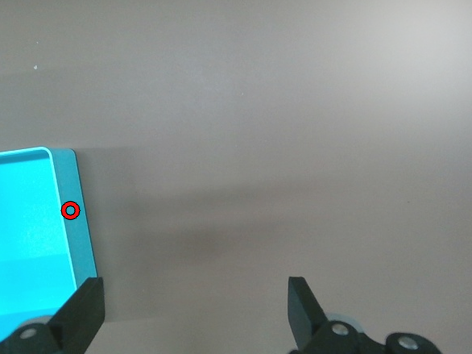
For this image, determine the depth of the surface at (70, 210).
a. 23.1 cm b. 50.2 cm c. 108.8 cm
b. 50.2 cm
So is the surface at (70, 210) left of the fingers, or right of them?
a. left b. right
a. left
